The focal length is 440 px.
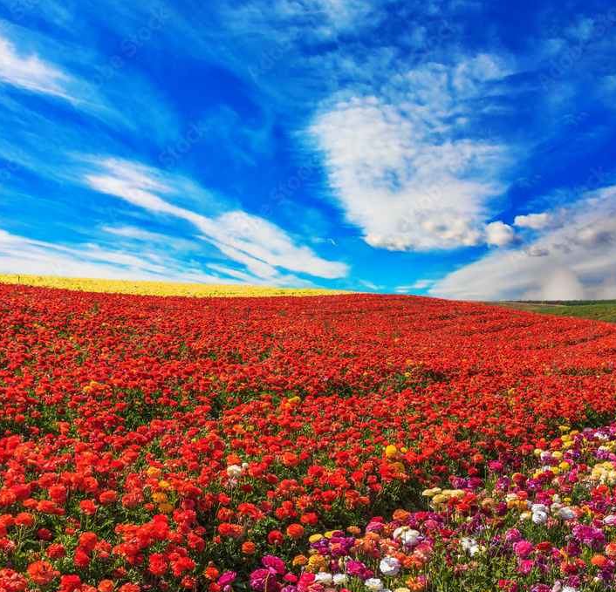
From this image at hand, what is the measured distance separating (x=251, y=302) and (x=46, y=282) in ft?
52.2

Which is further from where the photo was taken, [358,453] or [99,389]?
[99,389]

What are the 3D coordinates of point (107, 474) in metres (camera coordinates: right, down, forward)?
(-2.34, 2.14, 5.22)

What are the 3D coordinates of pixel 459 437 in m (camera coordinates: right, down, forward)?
(2.84, 2.68, 7.73)

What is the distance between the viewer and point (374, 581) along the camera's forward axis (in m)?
3.31

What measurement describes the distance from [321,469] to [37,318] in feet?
40.0

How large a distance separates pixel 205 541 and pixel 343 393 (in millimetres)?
6823

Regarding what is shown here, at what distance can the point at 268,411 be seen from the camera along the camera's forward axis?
7989mm

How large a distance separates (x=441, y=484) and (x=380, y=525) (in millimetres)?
2539

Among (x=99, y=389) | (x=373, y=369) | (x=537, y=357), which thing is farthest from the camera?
(x=537, y=357)

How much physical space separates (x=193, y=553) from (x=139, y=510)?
0.88 meters

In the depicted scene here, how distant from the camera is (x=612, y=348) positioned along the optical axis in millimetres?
19964

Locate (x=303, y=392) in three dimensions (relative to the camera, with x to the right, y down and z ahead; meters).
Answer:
(-0.09, 2.37, 10.32)

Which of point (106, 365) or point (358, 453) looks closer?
point (358, 453)

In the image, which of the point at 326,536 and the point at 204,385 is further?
the point at 204,385

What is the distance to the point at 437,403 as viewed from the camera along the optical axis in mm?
9631

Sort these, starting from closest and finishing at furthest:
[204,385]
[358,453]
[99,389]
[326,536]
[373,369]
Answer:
[326,536], [358,453], [99,389], [204,385], [373,369]

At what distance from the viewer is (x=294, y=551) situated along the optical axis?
469 centimetres

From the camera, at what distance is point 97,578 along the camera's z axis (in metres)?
3.89

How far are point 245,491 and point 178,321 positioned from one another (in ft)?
42.0

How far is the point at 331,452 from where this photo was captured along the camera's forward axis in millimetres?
6589

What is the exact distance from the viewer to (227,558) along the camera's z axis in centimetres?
444

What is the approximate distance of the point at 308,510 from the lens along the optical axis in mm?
4992
